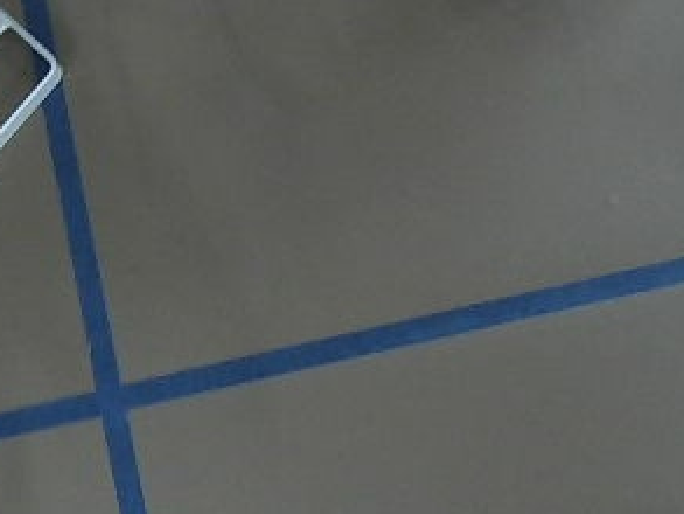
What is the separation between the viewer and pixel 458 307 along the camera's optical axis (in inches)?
16.81

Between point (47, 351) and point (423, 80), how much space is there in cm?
18.0

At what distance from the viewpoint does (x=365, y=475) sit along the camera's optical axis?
1.382ft

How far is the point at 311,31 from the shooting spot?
42.6 centimetres

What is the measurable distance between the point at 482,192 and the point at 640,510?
13.5 centimetres

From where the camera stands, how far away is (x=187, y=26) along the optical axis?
0.422 metres

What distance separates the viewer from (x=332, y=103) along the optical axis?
426 mm

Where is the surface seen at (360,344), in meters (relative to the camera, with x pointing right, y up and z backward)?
(0.007, -0.034, -0.423)

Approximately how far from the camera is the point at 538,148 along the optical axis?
432 millimetres

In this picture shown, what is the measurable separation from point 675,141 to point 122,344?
23.1 centimetres

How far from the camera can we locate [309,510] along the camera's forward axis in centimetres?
41.9

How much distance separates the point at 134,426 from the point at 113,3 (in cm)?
16.5

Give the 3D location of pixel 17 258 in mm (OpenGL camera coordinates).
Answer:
(-125, -1, -413)

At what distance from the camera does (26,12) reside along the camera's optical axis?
1.367ft

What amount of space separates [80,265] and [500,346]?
165 mm

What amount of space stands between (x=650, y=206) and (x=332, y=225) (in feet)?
0.409

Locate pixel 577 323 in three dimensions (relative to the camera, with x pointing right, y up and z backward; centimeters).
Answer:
(9.1, -2.5, -43.1)

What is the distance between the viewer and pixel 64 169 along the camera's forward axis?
41.6cm
